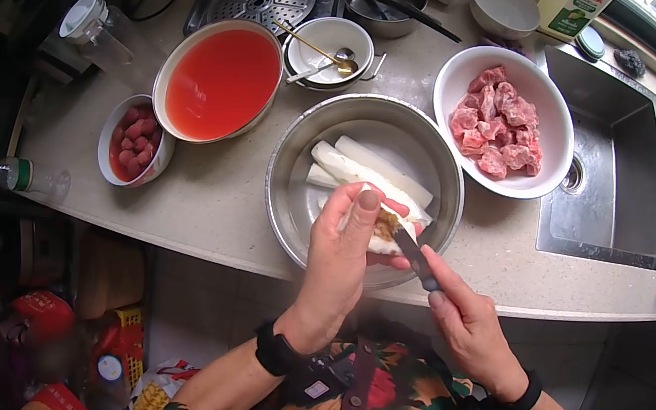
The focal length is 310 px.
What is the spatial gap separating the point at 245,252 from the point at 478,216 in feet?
1.113

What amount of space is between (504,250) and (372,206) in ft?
0.899

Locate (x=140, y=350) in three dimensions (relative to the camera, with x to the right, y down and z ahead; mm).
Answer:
(-891, 698, 1160)

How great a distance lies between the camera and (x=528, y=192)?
34.6 centimetres

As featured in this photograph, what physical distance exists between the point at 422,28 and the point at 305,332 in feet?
1.610

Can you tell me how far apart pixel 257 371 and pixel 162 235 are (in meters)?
0.308

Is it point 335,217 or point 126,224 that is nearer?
point 335,217

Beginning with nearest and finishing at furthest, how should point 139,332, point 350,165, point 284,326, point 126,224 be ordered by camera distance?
1. point 284,326
2. point 350,165
3. point 126,224
4. point 139,332

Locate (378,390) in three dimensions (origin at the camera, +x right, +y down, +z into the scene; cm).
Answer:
(5.3, 19.1, 27.5)

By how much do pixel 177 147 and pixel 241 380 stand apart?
1.228ft

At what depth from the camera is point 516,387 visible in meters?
0.213

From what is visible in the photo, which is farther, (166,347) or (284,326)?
(166,347)

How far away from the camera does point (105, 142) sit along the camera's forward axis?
41.5cm

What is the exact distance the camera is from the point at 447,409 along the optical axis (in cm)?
25.8

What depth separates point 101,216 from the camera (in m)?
0.471

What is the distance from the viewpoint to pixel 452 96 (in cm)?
40.0

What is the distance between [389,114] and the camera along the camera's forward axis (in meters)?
0.373

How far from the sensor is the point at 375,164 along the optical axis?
0.397 meters

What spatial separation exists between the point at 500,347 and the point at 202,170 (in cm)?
45.9

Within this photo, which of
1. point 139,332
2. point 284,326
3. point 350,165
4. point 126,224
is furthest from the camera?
point 139,332

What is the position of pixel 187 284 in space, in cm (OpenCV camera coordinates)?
(-61.0, 35.0, 122.1)

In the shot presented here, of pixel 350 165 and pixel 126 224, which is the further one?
pixel 126 224

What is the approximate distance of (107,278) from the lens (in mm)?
918
